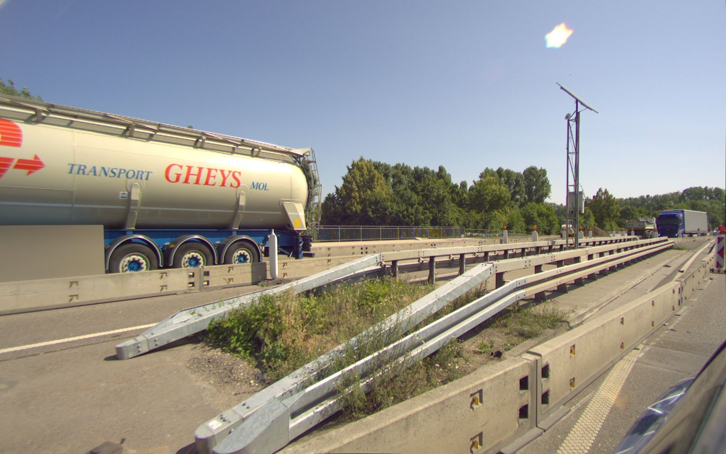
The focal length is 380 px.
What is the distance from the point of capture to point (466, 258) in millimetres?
9433

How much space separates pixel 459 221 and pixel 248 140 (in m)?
37.2

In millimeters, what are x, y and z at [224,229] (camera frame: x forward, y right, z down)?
(10704, -3818, 191)

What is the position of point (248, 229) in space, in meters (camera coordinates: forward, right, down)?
(10.89, -3.17, 0.19)

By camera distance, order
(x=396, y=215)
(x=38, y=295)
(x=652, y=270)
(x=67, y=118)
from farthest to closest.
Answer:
(x=396, y=215) → (x=652, y=270) → (x=67, y=118) → (x=38, y=295)

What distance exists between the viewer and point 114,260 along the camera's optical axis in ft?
28.2

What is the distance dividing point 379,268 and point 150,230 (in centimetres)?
568

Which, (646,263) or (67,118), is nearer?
(67,118)

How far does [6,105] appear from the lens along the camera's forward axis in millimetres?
7343

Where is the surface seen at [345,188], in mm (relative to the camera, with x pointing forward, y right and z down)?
(47982, -1567, -4216)

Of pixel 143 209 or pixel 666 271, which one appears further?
pixel 666 271

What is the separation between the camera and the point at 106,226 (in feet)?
28.3

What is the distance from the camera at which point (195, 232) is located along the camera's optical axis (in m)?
9.91

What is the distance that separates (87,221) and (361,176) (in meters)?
43.4

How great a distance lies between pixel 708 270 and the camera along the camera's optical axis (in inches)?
410

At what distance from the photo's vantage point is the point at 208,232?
10158mm

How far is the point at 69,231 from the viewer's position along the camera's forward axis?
26.3 ft

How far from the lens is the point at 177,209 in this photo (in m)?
9.24

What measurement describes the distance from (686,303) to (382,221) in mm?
35201

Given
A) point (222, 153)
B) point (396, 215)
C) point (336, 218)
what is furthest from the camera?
point (336, 218)

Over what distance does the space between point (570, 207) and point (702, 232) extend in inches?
2040

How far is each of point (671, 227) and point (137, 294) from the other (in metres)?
63.0

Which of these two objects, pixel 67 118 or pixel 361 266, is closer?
pixel 361 266
